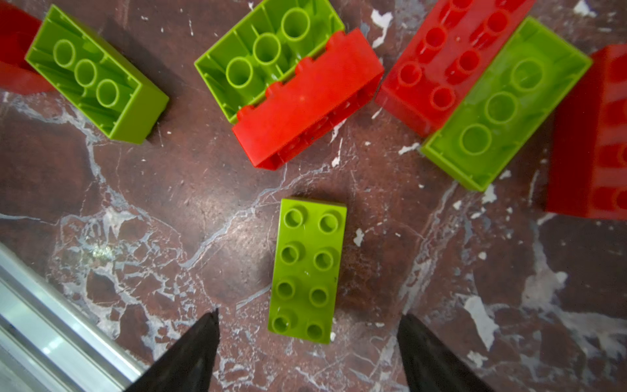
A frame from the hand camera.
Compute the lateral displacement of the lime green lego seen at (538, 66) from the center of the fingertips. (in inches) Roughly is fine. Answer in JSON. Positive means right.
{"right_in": 4}
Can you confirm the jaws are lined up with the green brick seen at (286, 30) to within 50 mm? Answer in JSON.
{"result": false}
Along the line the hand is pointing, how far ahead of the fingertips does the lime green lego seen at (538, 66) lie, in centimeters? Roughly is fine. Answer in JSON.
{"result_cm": 4}
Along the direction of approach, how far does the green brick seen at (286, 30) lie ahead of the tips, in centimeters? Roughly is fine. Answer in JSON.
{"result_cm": 6}
